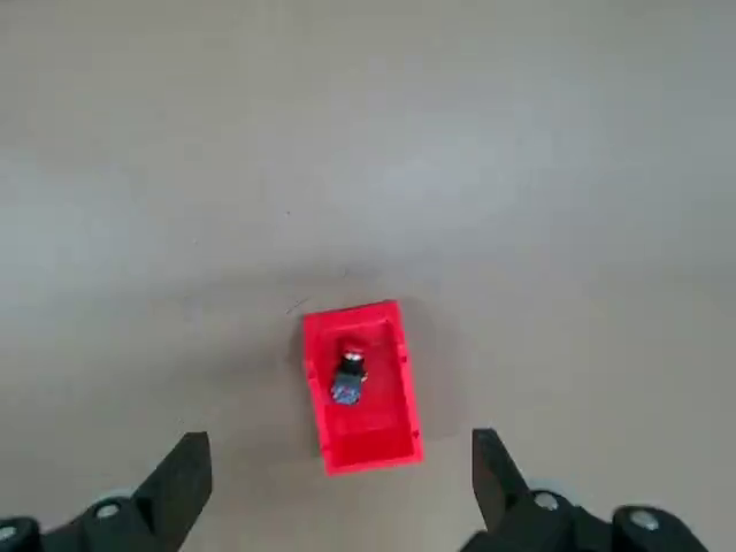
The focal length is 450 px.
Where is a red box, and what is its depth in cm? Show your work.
Position in the image: (384, 430)
Edges: (347, 308), (374, 468)
Size in pixels = √((374 − 347)² + (468 − 308)²) = 162 px
Real size ≈ 18.8 cm
Distance = focal length × real size ÷ size in pixels = 450 × 18.8 ÷ 162 = 52.2 cm
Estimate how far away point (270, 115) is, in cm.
52.4
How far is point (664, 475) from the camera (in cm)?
59.7
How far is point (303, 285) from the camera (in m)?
0.554
